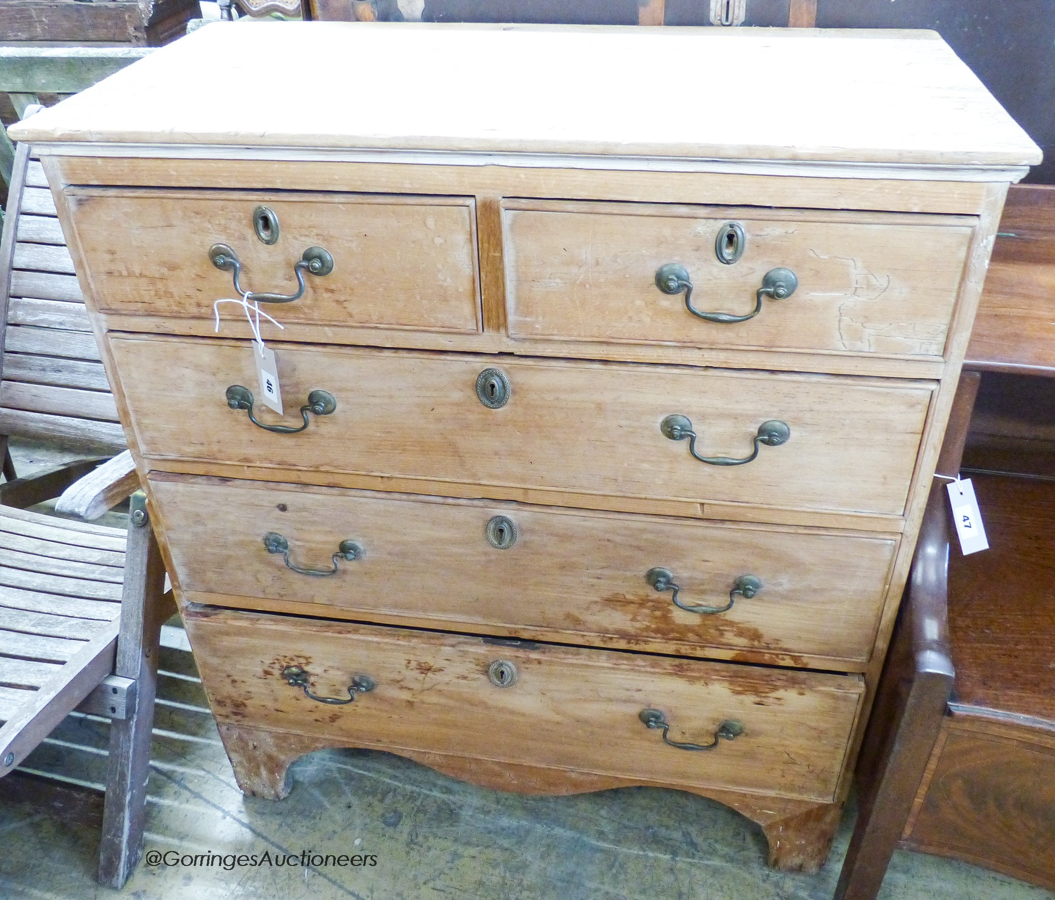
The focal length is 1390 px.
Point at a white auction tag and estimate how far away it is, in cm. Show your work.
Location: (966, 516)
Edges: (958, 481), (976, 552)
Apparent span = √((976 − 958)² + (552 − 481)²) = 73 px
Real span ≈ 7.3 cm
Depth = focal length × real span / apparent span = 1390 × 7.3 / 73 = 139.0 cm
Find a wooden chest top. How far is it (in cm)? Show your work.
Location: (557, 96)
Edges: (18, 125), (1037, 148)
Apparent span = √((1037 − 18)² + (148 − 125)²) = 1019 px
Real span ≈ 93.6 cm
Depth = focal length × real span / apparent span = 1390 × 93.6 / 1019 = 127.7 cm
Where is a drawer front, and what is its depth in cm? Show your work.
Location: (535, 425)
Edges: (123, 387), (915, 451)
Apparent span = √((915 − 123)² + (451 − 387)²) = 795 px
Real span ≈ 75.7 cm
Depth = focal length × real span / apparent span = 1390 × 75.7 / 795 = 132.4 cm
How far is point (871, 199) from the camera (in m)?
1.16
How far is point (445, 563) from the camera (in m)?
1.44
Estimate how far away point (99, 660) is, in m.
1.55
